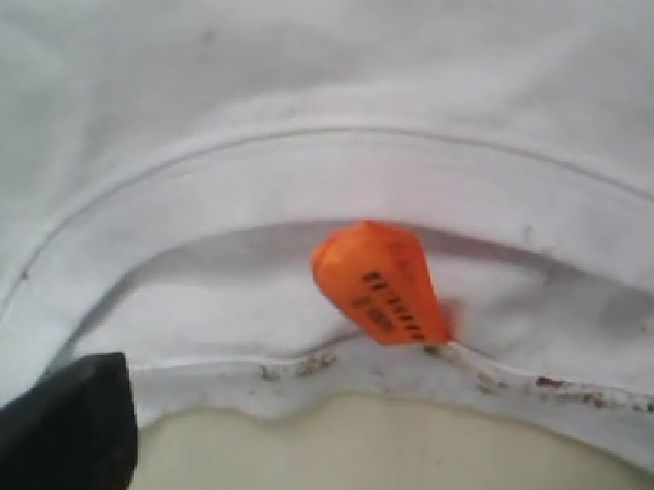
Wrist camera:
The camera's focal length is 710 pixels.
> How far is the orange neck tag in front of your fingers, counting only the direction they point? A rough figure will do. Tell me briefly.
About 16 mm along the axis.
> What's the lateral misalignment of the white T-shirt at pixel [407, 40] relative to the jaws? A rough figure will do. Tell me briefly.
About 1 mm left.
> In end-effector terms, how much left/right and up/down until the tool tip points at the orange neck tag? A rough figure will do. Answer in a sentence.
Shift it 6 mm left and 13 mm up.
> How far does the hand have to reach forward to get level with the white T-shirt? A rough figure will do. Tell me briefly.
Approximately 43 mm.
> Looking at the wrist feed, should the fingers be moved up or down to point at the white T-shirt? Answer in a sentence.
The answer is up.
